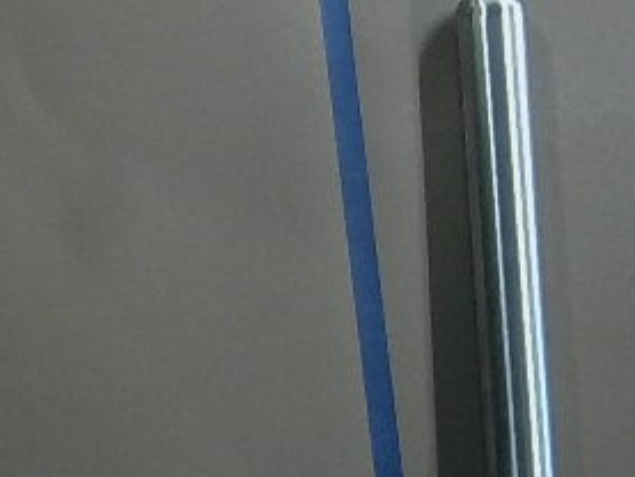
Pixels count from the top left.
Operator: i need the depth for the steel muddler at pixel (510, 287)
a: 10 cm
b: 19 cm
c: 70 cm
d: 37 cm
Robot: d
Operator: Estimate the camera's range to the surface at (280, 471).
a: 38 cm
b: 55 cm
c: 118 cm
d: 81 cm
Robot: a
Operator: Please report the distance between the lens and the surface at (244, 429).
a: 38 cm
b: 82 cm
Robot: a
Operator: From this vantage point, how far off is the surface at (166, 92)?
a: 37 cm
b: 71 cm
Robot: a
Operator: Estimate how far from the lens the surface at (397, 423) is.
a: 8 cm
b: 18 cm
c: 38 cm
Robot: c
